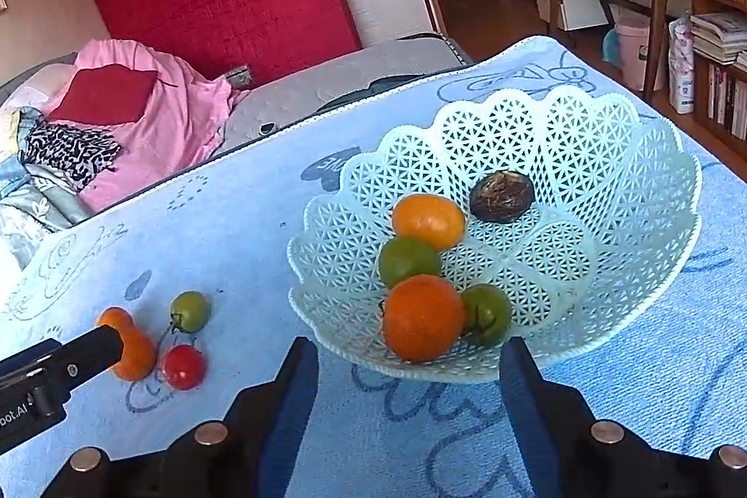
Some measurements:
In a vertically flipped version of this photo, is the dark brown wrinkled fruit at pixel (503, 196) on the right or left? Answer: right
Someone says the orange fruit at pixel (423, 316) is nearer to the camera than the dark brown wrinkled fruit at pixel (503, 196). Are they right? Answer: yes
